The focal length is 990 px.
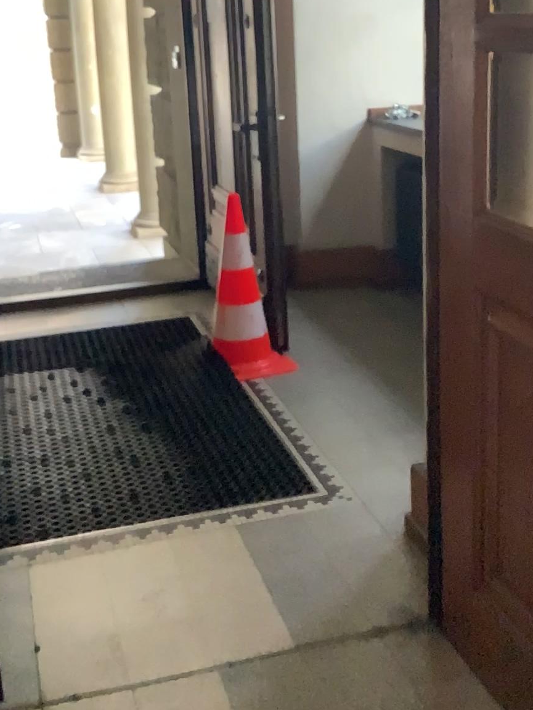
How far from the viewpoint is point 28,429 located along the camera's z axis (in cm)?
370

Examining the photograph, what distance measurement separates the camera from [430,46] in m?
2.06

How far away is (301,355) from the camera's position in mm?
4312

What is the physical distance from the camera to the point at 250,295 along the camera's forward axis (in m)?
4.22

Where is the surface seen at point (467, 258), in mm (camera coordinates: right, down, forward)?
(421, -202, 2070)

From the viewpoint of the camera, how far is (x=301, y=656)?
240 centimetres

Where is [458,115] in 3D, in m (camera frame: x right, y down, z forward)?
(0.41, -0.51, 2.08)

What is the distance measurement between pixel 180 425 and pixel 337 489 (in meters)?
0.77

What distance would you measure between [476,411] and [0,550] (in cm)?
143

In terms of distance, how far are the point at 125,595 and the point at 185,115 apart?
276 cm

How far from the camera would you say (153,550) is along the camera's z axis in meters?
2.87

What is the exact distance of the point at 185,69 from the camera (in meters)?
4.68

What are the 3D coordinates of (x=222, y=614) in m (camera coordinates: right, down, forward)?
(-0.11, 0.65, 2.57)

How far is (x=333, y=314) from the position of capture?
191 inches

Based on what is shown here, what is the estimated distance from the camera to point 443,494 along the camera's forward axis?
2.34 m
